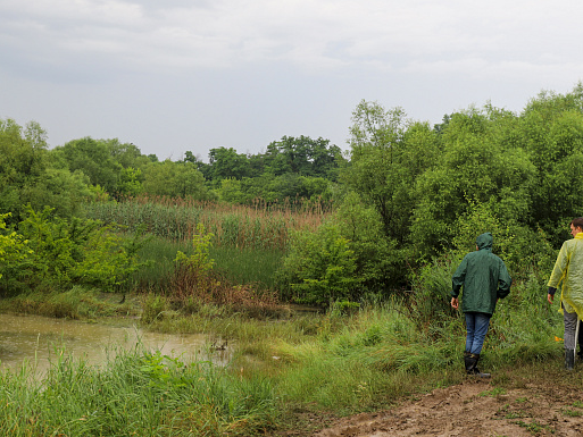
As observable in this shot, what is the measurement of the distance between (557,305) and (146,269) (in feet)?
37.8

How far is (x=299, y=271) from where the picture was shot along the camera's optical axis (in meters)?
15.7

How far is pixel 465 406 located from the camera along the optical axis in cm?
561

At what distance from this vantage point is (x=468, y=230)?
13.2 m

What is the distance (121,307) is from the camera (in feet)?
47.3

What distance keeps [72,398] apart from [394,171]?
505 inches

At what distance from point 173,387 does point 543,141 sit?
48.5 feet

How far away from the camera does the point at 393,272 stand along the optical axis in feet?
52.3

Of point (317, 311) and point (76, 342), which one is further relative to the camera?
point (317, 311)

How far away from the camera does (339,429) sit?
17.4ft

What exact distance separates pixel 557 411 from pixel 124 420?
153 inches

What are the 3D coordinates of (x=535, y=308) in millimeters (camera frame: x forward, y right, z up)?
(8646, 3767, -1384)

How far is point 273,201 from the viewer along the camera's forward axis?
154 feet

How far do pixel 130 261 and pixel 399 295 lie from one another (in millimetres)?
7414

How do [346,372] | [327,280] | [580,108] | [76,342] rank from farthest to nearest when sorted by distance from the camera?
[580,108]
[327,280]
[76,342]
[346,372]

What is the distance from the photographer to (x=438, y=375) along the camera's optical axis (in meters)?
6.86

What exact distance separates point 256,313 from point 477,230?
19.3 ft

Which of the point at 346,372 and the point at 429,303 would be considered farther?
the point at 429,303

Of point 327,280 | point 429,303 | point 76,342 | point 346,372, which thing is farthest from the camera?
point 327,280

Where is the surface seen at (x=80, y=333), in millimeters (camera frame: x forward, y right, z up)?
(11968, -4419, -2403)

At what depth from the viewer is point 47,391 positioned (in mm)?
4726

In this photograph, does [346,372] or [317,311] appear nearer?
[346,372]

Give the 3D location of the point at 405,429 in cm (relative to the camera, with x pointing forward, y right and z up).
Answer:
(507, 102, -190)
